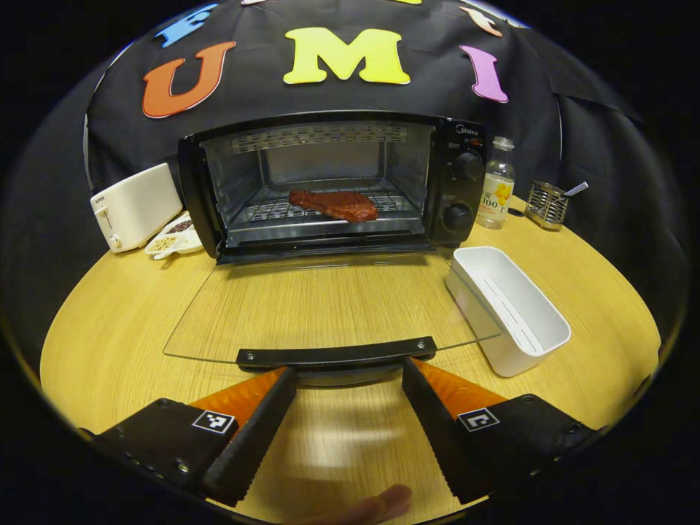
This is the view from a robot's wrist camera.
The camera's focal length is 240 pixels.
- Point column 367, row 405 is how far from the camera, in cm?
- The camera is 13.9 cm from point column 367, row 405.
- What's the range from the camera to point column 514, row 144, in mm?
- About 531 mm from the camera.
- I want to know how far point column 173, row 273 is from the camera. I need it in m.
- Depth: 0.273 m.
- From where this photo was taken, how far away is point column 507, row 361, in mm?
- Roughly 134 mm.
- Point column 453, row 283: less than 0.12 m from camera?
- No.
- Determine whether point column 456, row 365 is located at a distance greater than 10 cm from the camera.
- Yes.
